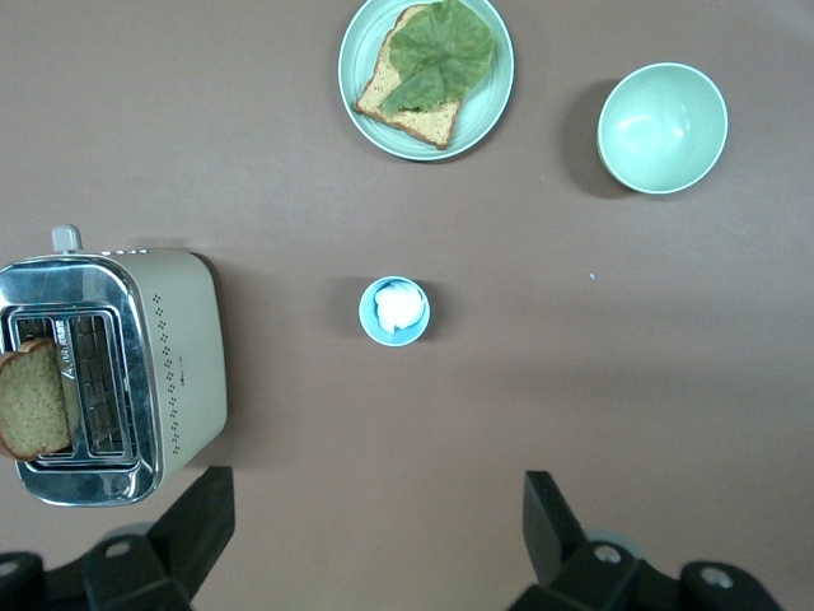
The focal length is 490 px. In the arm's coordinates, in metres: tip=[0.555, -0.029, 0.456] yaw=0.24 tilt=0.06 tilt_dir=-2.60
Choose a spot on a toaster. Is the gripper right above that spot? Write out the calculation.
Toaster: at (131, 318)
Where the gripper would land: (423, 327)
Error right in the picture ≈ -0.267 m
Error up in the picture ≈ 0.027 m
Picture right, in the arm's axes = (cos(yaw), sin(yaw)) = (cos(0.24), sin(0.24)) = (0.971, 0.238)
Picture up, in the arm's axes = (-sin(yaw), cos(yaw)) = (-0.238, 0.971)
Move = error right × picture right + error up × picture up = -0.267 × (0.971, 0.238) + 0.027 × (-0.238, 0.971) = (-0.266, -0.037) m
Goal = tip + move = (0.555, -0.029) + (-0.266, -0.037) = (0.289, -0.066) m
Length of the move = √((-0.266)² + (-0.037)²) = 0.269 m
Lined up (within 0.02 m)? 0.269 ≥ 0.02, so no
